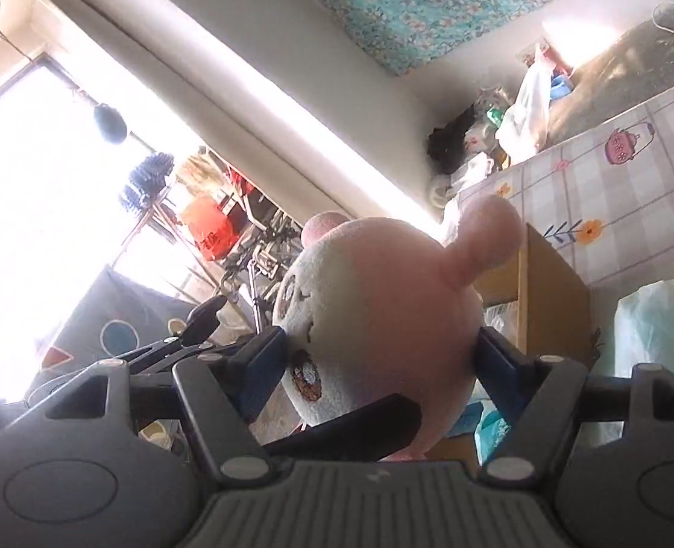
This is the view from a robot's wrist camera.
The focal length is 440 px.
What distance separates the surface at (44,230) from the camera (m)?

2.368 m

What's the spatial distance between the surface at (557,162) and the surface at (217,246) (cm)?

191.1 cm

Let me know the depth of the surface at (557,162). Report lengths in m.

0.577 m

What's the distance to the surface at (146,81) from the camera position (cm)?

153.0 cm

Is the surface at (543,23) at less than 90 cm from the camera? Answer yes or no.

no

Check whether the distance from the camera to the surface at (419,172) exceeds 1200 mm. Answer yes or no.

yes

